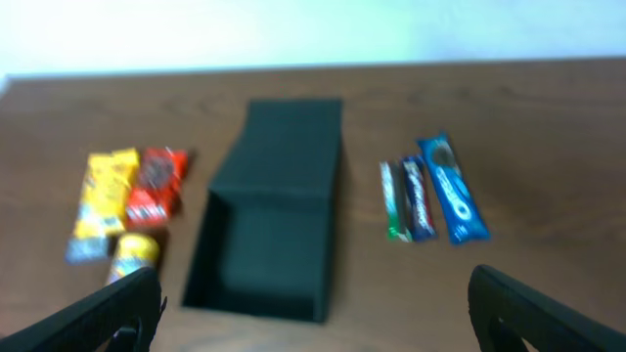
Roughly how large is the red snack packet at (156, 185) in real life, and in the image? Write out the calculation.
True span ≈ 14.8 cm
Edges: (146, 224), (166, 149)
Span in pixels = √((166 − 146)² + (224 − 149)²) = 78 px
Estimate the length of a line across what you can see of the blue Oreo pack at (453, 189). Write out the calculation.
True span ≈ 17.0 cm
Edges: (436, 137), (470, 239)
Span in pixels = √((470 − 436)² + (239 − 137)²) = 108 px
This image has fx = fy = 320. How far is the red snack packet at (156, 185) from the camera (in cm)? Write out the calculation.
Distance = focal length × true span ÷ span in pixels = 320 × 14.8 ÷ 78 = 60.7 cm
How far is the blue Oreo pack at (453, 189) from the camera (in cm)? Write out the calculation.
Distance = focal length × true span ÷ span in pixels = 320 × 17.0 ÷ 108 = 50.4 cm
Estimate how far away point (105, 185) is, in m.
0.595
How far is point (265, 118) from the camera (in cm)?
65.0
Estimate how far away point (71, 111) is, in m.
0.746
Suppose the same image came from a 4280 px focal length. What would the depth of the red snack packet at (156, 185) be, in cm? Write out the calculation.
Distance = focal length × true span ÷ span in pixels = 4280 × 14.8 ÷ 78 = 812.1 cm
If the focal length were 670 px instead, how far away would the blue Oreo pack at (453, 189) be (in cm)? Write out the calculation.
Distance = focal length × true span ÷ span in pixels = 670 × 17.0 ÷ 108 = 105.5 cm
